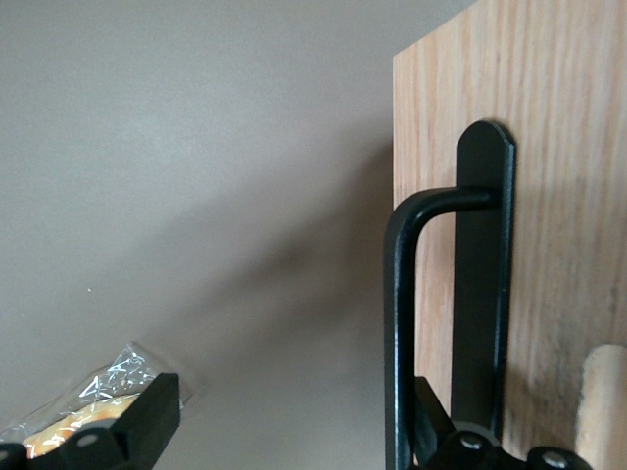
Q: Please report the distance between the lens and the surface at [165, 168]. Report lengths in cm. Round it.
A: 33 cm
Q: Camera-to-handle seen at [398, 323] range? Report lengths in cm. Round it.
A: 12 cm
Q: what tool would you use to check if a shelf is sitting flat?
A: a spirit level
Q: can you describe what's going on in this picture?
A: a light wooden panel with a black pull handle stands on the right against a plain grey background, with a soft shadow beside it. at the bottom left there's something yellowish in clear plastic, and black gripper fingers poke in along the bottom edge.
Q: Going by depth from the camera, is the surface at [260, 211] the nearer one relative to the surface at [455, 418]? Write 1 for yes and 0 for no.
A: 0
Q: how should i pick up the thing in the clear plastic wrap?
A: grip it gently and lift it slowly, since what's inside looks soft and could get squashed.
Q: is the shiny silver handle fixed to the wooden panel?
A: there's a handle on the wooden panel, but it's black, not silver.
